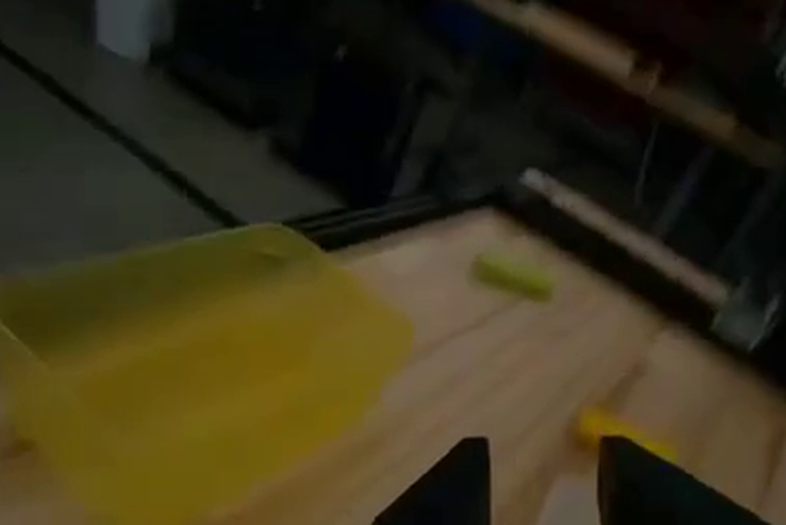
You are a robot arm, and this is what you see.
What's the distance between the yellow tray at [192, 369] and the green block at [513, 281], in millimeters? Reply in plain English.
The green block lies at a distance from the yellow tray of about 326 millimeters.

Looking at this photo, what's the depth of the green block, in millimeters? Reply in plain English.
Measured from the camera, the green block is 632 millimeters away.

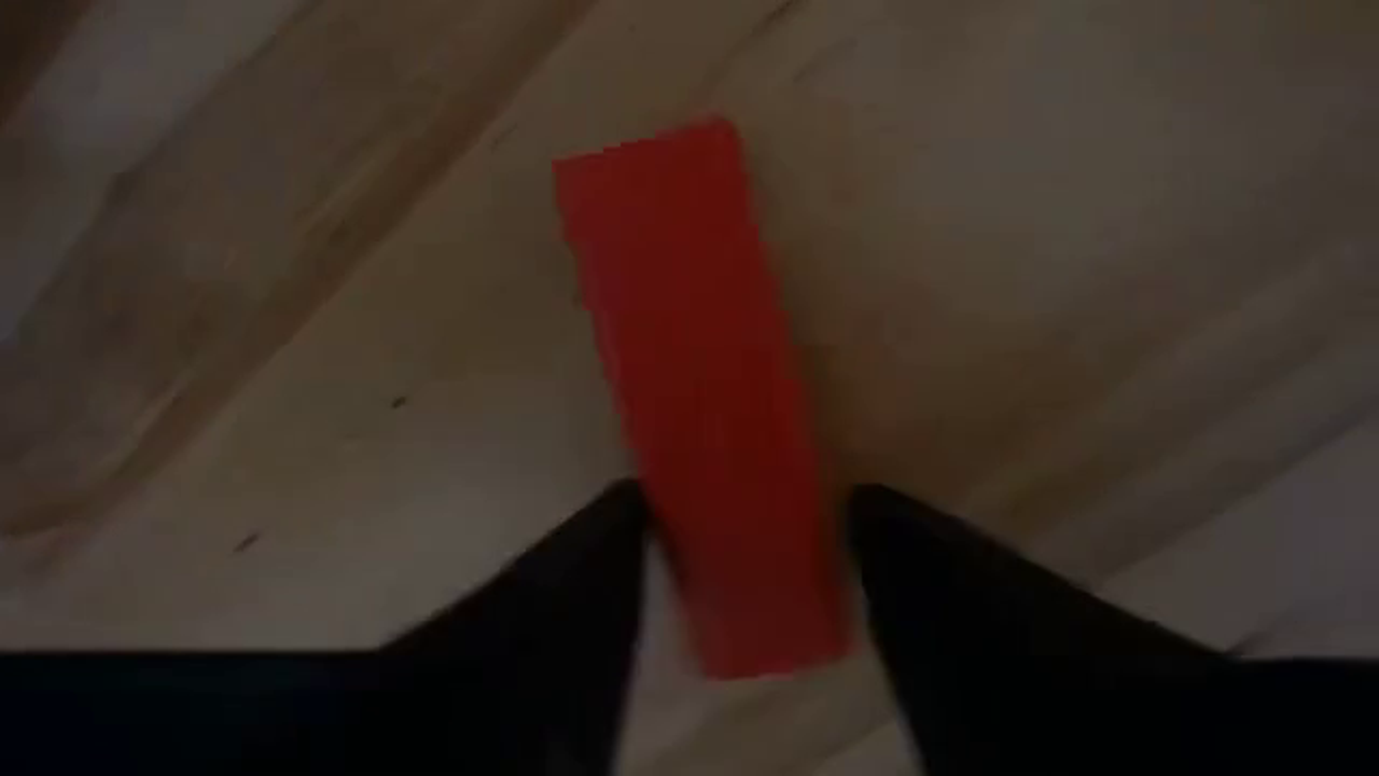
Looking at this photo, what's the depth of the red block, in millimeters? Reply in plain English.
Measured from the camera, the red block is 81 millimeters away.

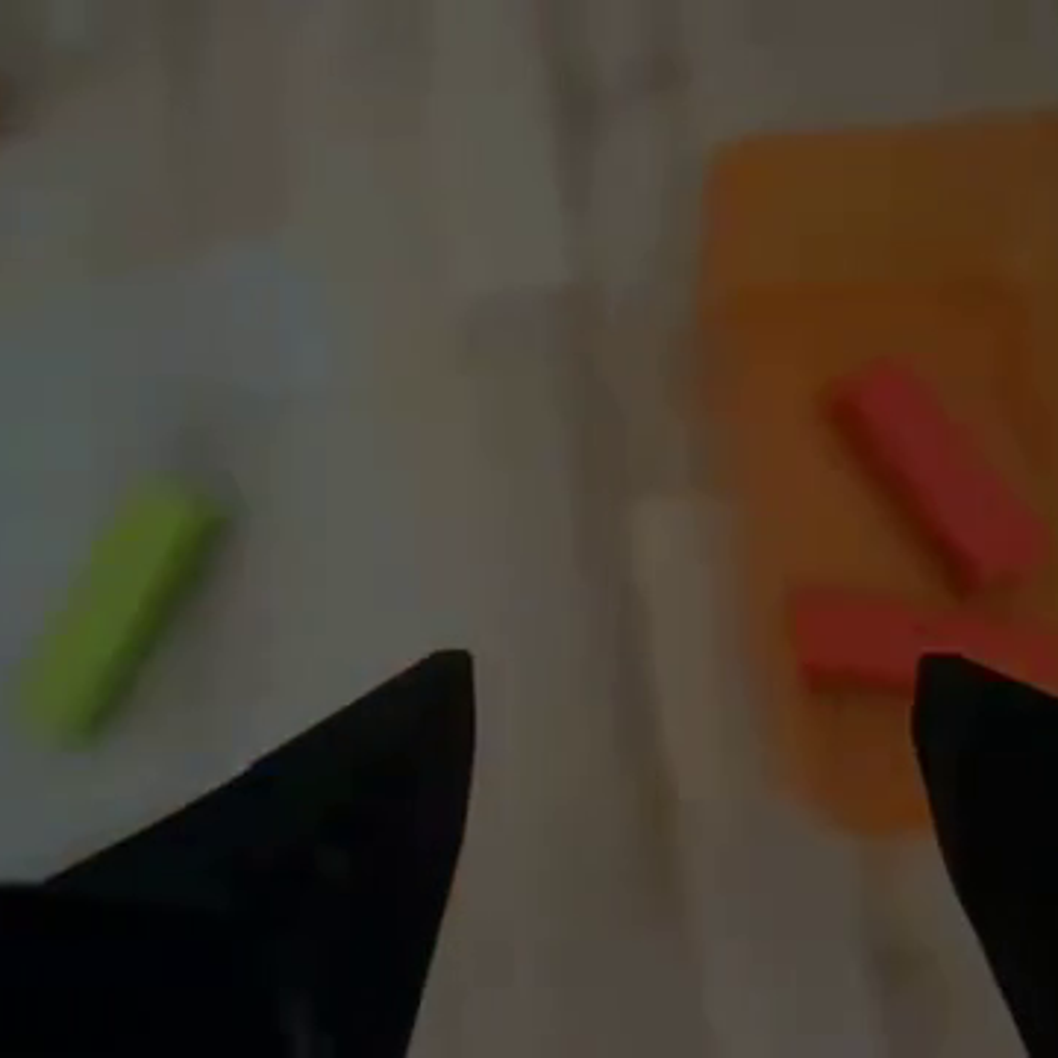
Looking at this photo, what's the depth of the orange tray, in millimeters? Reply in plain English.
Measured from the camera, the orange tray is 302 millimeters away.

